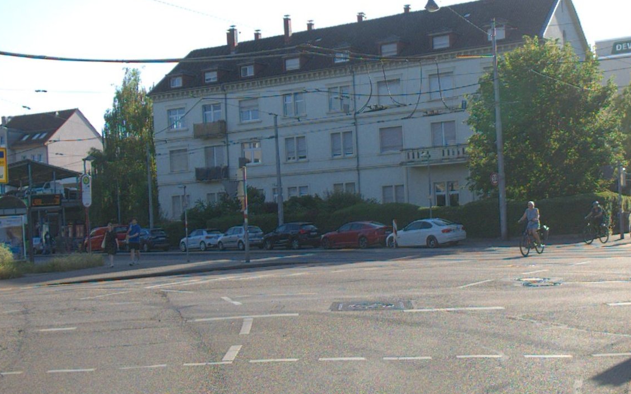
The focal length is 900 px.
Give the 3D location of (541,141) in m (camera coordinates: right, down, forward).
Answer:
(11.81, -2.75, 46.63)

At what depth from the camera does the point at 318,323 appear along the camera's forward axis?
39.5 ft

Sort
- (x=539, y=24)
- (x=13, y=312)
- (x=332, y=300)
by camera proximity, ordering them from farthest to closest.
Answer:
(x=539, y=24), (x=13, y=312), (x=332, y=300)

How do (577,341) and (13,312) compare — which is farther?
(13,312)

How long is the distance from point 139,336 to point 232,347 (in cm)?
205

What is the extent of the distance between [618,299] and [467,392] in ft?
22.8

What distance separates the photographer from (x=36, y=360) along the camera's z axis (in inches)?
400

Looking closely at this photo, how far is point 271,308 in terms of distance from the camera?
1407 cm

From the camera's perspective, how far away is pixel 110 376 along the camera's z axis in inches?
349

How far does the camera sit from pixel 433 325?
11506mm

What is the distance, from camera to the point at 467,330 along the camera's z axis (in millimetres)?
10869

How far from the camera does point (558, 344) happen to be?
9.86 m

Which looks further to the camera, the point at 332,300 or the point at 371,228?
the point at 371,228

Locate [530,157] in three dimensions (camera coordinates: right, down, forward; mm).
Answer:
(11409, -2014, 47499)

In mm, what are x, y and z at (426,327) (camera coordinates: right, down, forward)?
(1407, 1574, 11301)

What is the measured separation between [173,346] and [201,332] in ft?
3.84

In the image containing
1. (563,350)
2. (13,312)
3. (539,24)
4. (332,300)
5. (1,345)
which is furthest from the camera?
(539,24)

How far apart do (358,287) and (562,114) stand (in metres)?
34.2

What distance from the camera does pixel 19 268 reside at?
36024mm

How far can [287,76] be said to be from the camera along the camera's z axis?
74.7 metres

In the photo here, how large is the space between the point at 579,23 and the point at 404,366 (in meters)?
69.3

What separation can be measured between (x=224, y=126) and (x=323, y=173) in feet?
34.4

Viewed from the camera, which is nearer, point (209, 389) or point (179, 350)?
point (209, 389)
